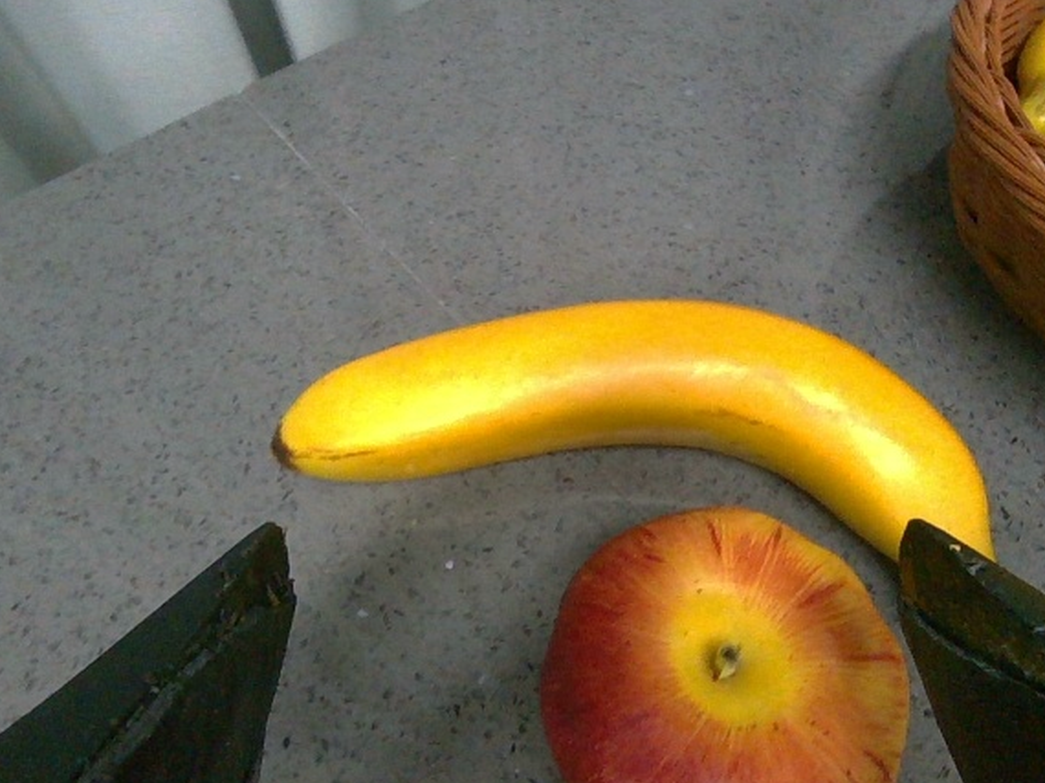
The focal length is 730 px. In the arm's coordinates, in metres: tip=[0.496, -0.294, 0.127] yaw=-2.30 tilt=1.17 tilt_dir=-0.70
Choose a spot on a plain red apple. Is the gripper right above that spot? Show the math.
Plain red apple: at (725, 666)
Where the gripper would land: (574, 626)
Error right in the picture ≈ 0.027 m
Error up in the picture ≈ -0.007 m
Picture right, in the arm's axes = (cos(yaw), sin(yaw)) = (cos(-2.30), sin(-2.30)) = (-0.666, -0.746)
Picture up, in the arm's axes = (-sin(yaw), cos(yaw)) = (0.746, -0.666)
Move = error right * picture right + error up * picture up = 0.027 * (-0.666, -0.746) + (-0.007) * (0.746, -0.666) = (-0.023, -0.015) m
New position = tip + move = (0.496, -0.294) + (-0.023, -0.015) = (0.473, -0.309) m
Distance to move = sqrt((-0.023)^2 + (-0.015)^2) = 0.027 m
Lined up (within 0.02 m)? 0.027 >= 0.02, so no
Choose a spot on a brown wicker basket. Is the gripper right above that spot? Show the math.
Brown wicker basket: at (1025, 213)
Where the gripper would land: (574, 626)
Error right in the picture ≈ 0.123 m
Error up in the picture ≈ 0.107 m
Picture right, in the arm's axes = (cos(yaw), sin(yaw)) = (cos(-2.30), sin(-2.30)) = (-0.666, -0.746)
Picture up, in the arm's axes = (-sin(yaw), cos(yaw)) = (0.746, -0.666)
Move = error right * picture right + error up * picture up = 0.123 * (-0.666, -0.746) + 0.107 * (0.746, -0.666) = (-0.002, -0.163) m
New position = tip + move = (0.496, -0.294) + (-0.002, -0.163) = (0.494, -0.457) m
Distance to move = sqrt((-0.002)^2 + (-0.163)^2) = 0.163 m
Lined up (within 0.02 m)? 0.163 >= 0.02, so no
